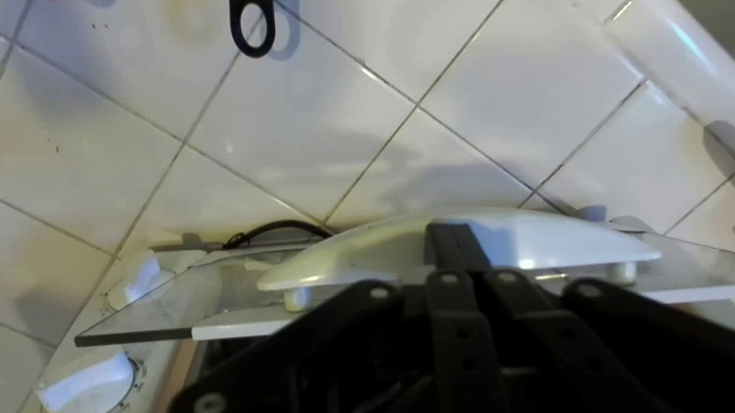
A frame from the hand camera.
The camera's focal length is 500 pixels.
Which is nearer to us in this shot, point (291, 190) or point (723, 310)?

point (723, 310)

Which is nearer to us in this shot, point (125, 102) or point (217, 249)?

point (125, 102)

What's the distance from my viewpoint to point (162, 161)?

0.340 m

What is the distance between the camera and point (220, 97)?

0.320 m

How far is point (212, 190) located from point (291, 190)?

0.056 m

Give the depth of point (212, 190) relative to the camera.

0.353 m

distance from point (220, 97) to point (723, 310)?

0.312 m

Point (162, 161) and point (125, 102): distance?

0.045 m

